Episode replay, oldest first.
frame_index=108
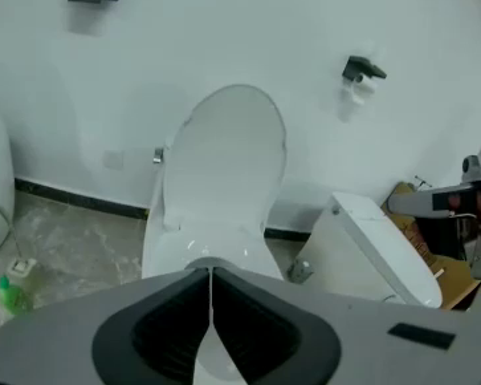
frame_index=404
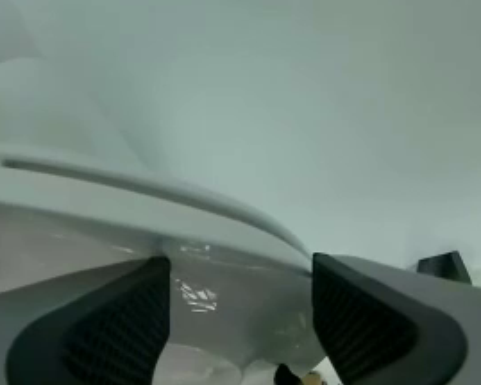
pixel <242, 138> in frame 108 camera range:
53.8 cm
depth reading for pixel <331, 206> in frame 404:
49.0 cm
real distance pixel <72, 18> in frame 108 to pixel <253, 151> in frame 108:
82.3 cm
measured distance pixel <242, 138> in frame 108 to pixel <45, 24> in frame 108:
87.7 cm
